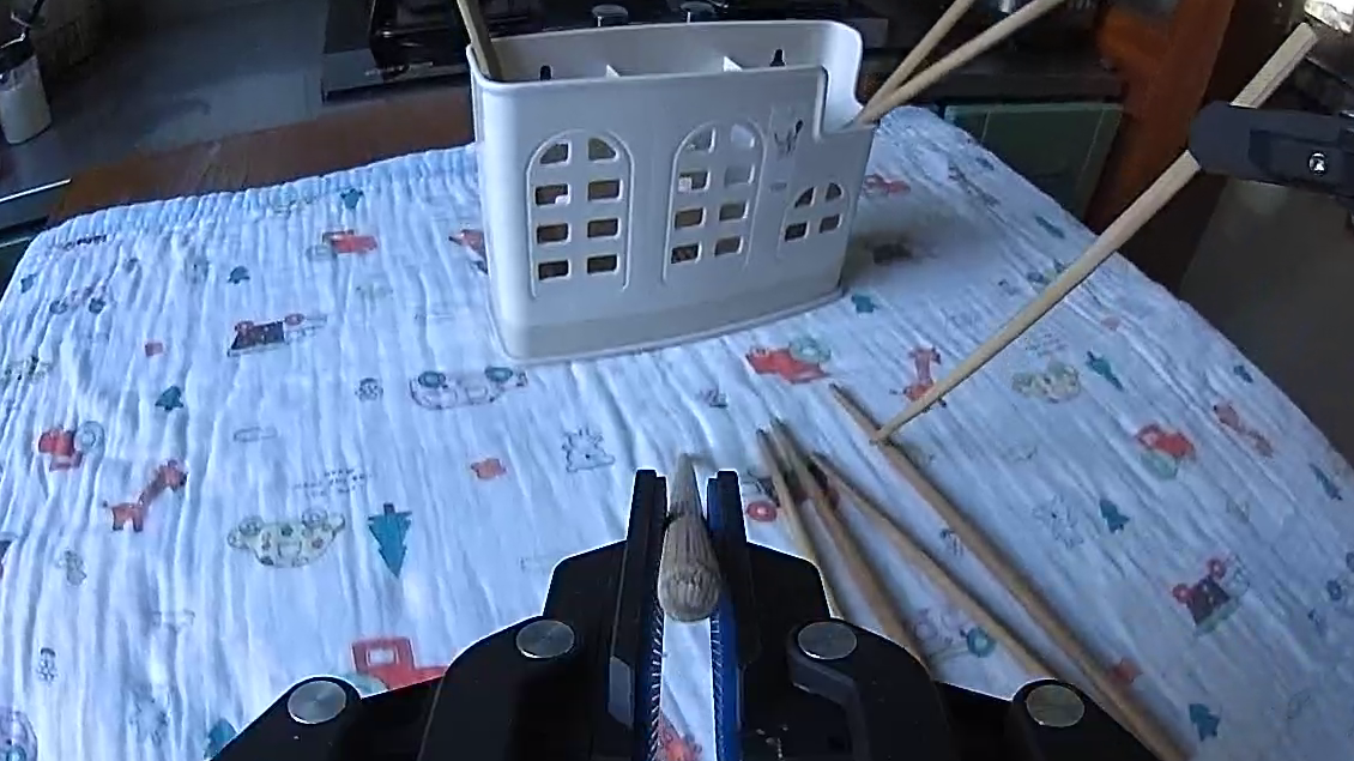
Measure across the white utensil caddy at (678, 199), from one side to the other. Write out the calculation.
Physical size ≈ 15.4 cm
Edges: (665, 25), (690, 338)
Apparent size = √((690 - 665)² + (338 - 25)²) = 314 px
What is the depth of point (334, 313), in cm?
36.6
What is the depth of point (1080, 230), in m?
0.52
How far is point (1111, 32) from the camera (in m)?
1.01
